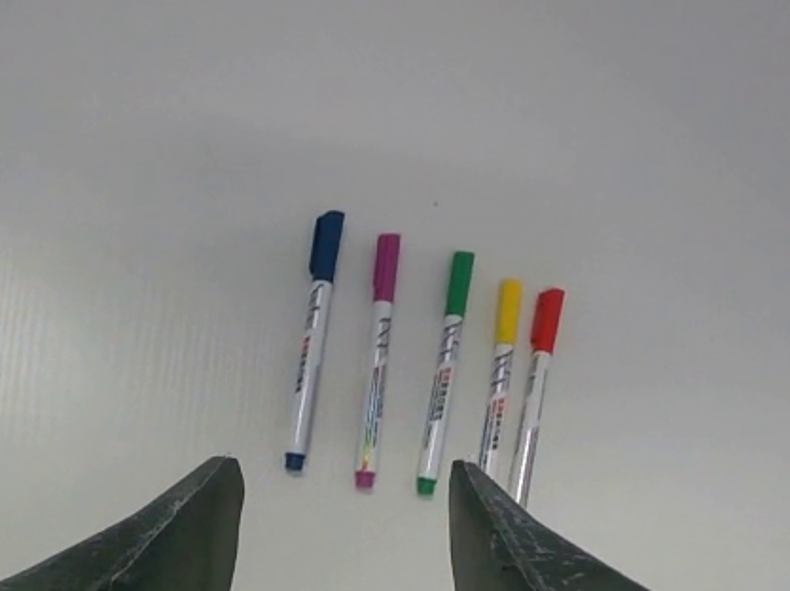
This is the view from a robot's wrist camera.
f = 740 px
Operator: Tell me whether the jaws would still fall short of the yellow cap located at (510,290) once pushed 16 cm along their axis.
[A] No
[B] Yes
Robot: [B]
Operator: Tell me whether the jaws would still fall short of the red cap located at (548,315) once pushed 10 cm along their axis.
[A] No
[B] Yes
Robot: [B]
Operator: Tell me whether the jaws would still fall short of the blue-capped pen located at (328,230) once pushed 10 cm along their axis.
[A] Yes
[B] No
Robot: [A]
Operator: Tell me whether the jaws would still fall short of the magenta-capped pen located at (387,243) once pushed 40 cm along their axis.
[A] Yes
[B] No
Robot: [B]
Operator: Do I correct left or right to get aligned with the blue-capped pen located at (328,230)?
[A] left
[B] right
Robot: [A]
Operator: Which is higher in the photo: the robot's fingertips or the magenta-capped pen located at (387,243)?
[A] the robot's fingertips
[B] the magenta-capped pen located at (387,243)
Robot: [B]
